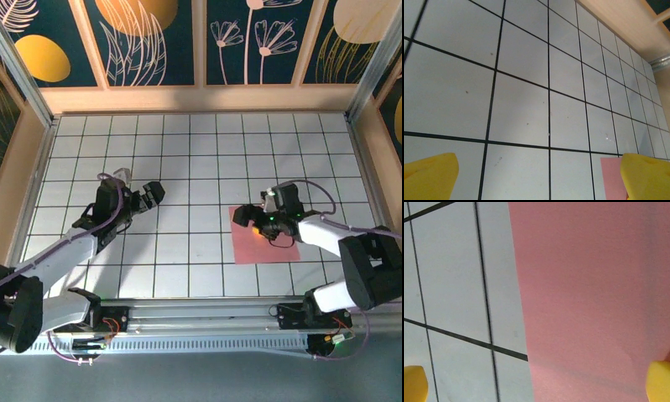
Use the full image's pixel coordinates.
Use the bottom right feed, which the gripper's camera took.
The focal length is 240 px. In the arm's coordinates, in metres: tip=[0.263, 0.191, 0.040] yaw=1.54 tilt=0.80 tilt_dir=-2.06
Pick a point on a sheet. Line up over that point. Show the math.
Sheet: at (598, 277)
Where the gripper would land: (578, 351)
Error right in the picture ≈ 0.010 m
Error up in the picture ≈ 0.036 m
Picture right, in the arm's axes = (cos(yaw), sin(yaw)) = (cos(1.54), sin(1.54)) = (0.031, 1.000)
Picture up, in the arm's axes = (-sin(yaw), cos(yaw)) = (-1.000, 0.031)
Move = error right * picture right + error up * picture up = 0.010 * (0.031, 1.000) + 0.036 * (-1.000, 0.031) = (-0.036, 0.011) m
Target = tip + move = (0.263, 0.191) + (-0.036, 0.011) = (0.227, 0.202) m
Length of the move = sqrt((-0.036)^2 + 0.011^2) = 0.038 m
Already lined up (within 0.02 m)? 0.038 >= 0.02, so no
